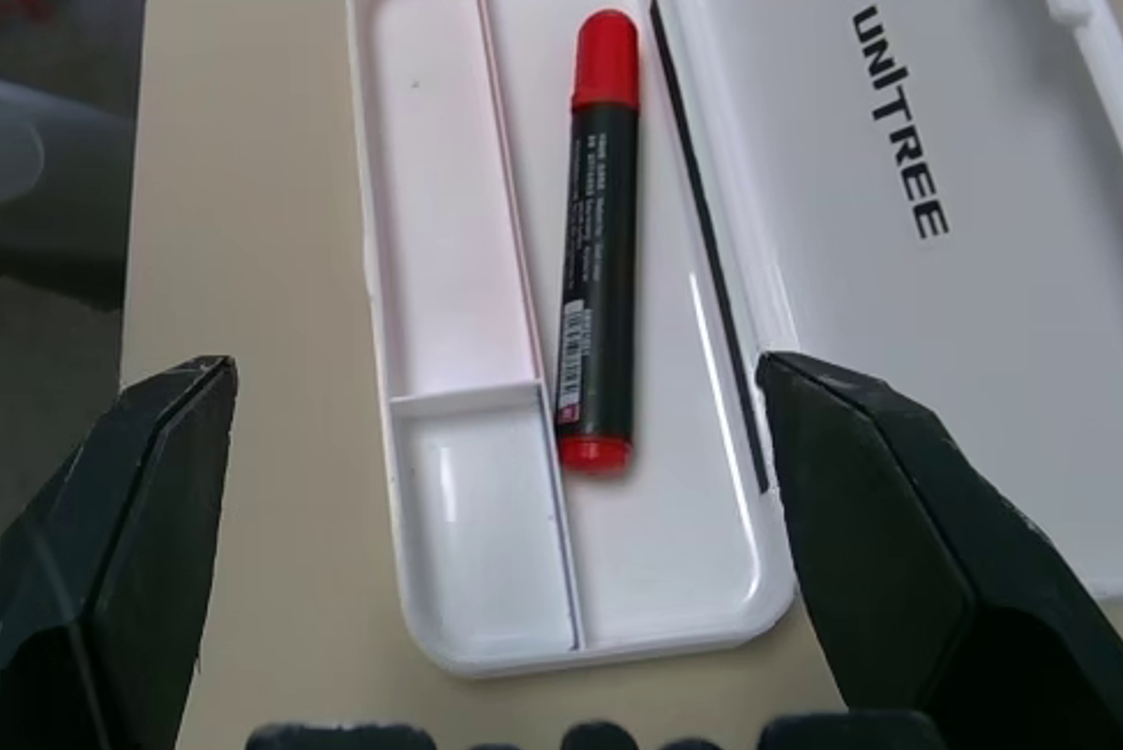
Question: Tell me how wide the red-capped marker near (600, 245) is.
Answer: 1.7 cm

